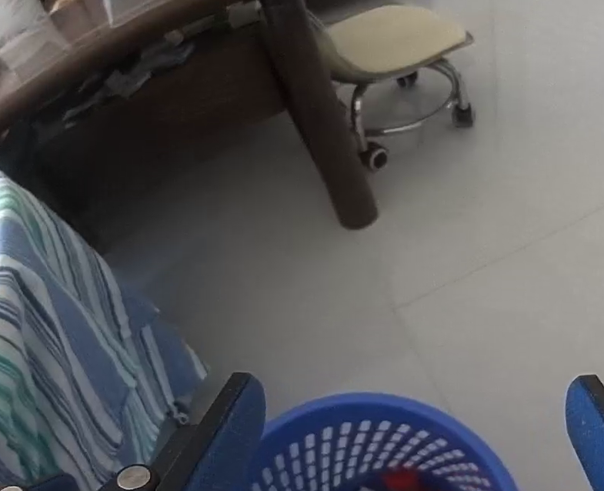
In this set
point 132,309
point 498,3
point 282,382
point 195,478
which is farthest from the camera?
point 498,3

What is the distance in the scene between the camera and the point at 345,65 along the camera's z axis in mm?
739

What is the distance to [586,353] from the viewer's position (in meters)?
0.552

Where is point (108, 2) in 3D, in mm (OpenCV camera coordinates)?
(-366, -418, 716)

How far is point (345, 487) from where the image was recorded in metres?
0.481

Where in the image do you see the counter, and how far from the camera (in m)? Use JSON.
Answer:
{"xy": [171, 1], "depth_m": 0.523}

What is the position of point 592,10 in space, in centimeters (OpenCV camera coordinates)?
(89.0, -78.4, 118.8)

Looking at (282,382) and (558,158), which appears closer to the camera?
(282,382)

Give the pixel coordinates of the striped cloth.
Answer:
(1, 332)

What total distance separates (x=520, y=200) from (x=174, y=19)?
62.8 centimetres

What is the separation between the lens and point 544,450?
0.494m

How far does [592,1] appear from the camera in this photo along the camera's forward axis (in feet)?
4.033

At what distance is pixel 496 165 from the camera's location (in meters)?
0.836

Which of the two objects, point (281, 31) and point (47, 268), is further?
point (281, 31)

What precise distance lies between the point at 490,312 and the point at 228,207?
57.1cm

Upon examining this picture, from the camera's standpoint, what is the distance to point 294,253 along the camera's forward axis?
2.766 ft

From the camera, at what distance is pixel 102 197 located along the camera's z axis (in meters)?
0.992

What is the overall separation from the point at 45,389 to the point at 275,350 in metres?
0.447

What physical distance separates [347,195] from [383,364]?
0.294 m
